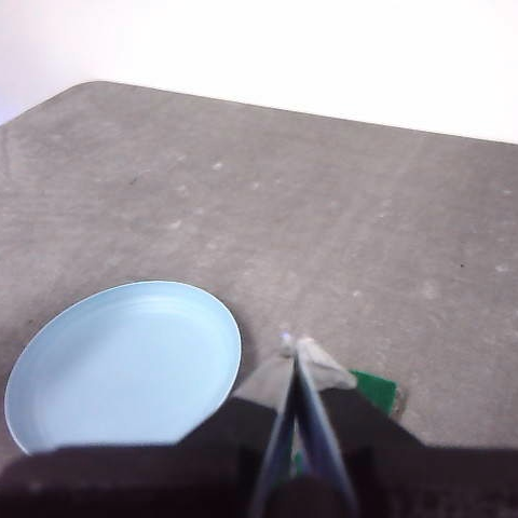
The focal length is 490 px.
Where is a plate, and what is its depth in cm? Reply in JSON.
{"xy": [135, 364], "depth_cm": 45.1}
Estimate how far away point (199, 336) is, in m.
0.469
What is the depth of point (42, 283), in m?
0.551
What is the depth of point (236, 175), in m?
0.700
